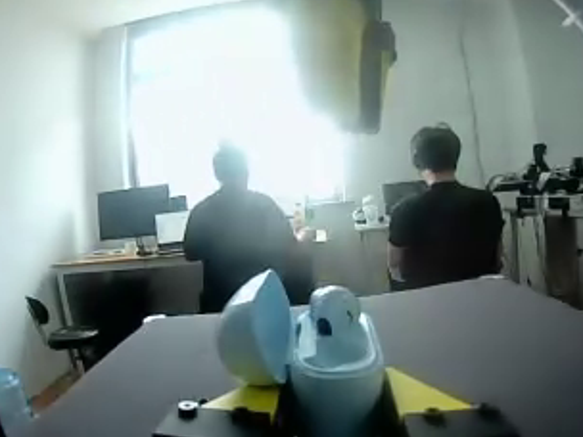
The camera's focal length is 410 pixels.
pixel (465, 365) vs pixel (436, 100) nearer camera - Pixel (465, 365).
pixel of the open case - (332, 349)
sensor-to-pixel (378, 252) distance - 2.4m.
